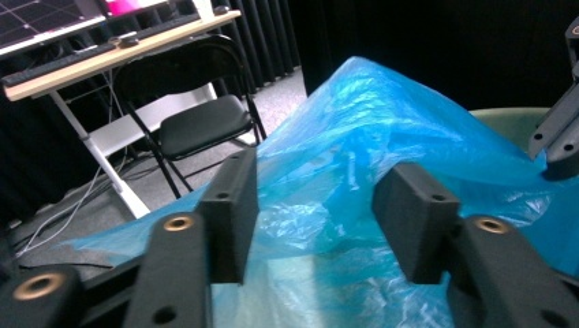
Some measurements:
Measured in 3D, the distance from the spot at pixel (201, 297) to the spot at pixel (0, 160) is 2.16m.
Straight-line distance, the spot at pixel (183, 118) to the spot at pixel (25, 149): 1.04m.
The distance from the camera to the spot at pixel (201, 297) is 0.05m.
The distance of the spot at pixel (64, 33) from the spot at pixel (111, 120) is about 0.51m.
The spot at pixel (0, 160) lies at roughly 1.58m from the camera.
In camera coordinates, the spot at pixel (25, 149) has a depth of 1.63m.
